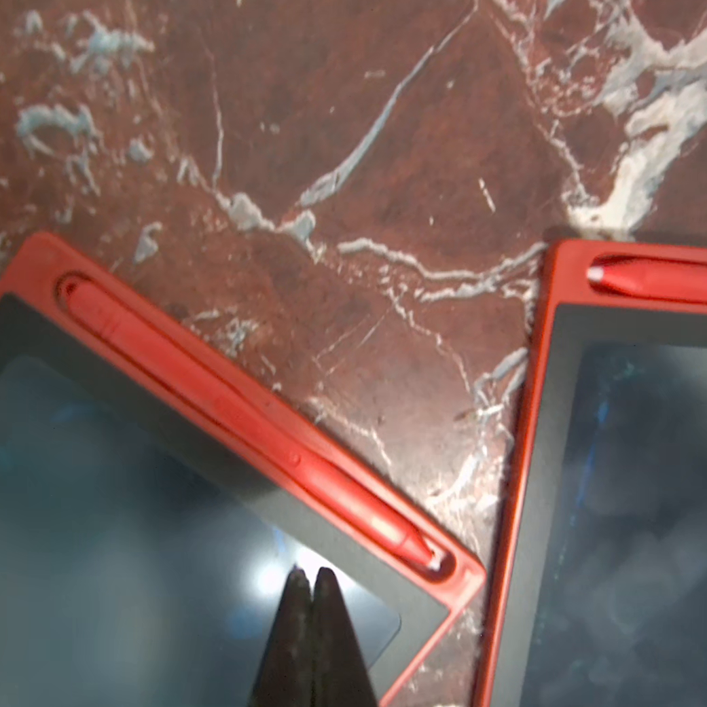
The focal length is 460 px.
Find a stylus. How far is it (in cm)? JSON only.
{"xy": [104, 316], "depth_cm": 10.7}
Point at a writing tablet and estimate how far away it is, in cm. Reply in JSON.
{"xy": [41, 582], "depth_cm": 11.6}
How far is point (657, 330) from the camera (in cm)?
12.3
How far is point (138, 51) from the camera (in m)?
0.102
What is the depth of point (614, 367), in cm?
12.3
